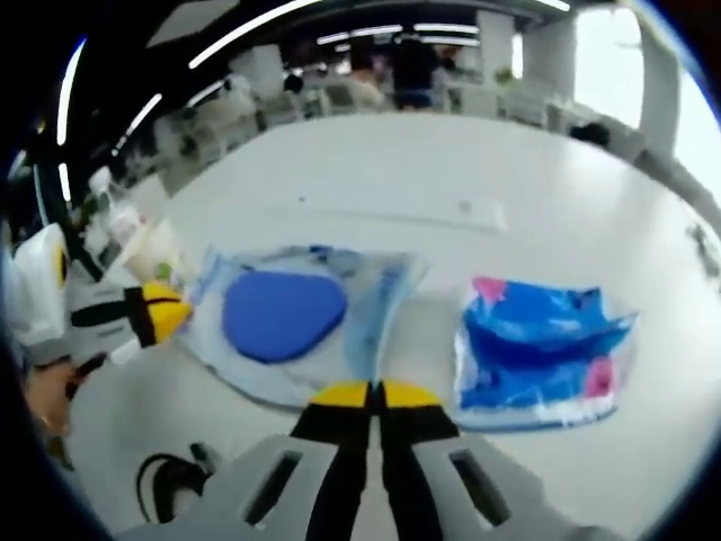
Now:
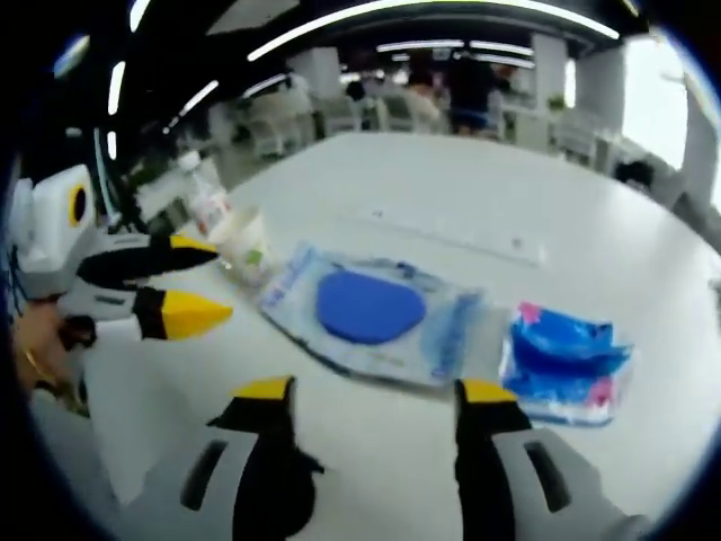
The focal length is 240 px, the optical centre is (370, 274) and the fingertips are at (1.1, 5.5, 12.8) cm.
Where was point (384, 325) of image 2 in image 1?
[298, 332]
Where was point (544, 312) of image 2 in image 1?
[510, 285]
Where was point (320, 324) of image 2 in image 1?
[230, 344]
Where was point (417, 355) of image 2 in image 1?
[341, 366]
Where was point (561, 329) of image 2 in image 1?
[534, 306]
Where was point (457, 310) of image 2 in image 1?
[383, 291]
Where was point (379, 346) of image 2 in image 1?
[295, 362]
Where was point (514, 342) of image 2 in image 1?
[470, 334]
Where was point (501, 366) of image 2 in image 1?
[458, 371]
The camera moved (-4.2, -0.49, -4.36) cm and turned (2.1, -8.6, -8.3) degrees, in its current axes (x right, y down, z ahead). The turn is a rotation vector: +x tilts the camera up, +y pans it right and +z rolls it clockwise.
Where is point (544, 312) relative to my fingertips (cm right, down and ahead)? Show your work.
Same point in image 1: (510, 285)
Lens distortion: too large to triangulate
Depth by eye ~ 18.3 cm
Right of the camera ~ 16.6 cm
Down from the camera ~ 3.6 cm
Offset = (right, down, depth) - fingertips = (16.6, 3.6, 18.3) - (1.1, 5.5, 12.8) = (15.5, -1.9, 5.5) cm
Would closing now pinch that exact spot? no
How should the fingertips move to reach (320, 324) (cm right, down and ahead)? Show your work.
Same point in image 1: (230, 344)
Lens distortion: too large to triangulate
Depth by eye ~ 21.4 cm
Right of the camera = (x - centre x) * depth / focal length = (320 - 370) * 21.4 / 240 = -4.5 cm
Down from the camera = (y - centre y) * depth / focal length = (324 - 274) * 21.4 / 240 = 4.5 cm
Offset = (right, down, depth) - fingertips = (-4.5, 4.5, 21.4) - (1.1, 5.5, 12.8) = (-5.6, -1.0, 8.6) cm
Would closing now pinch that exact spot? no
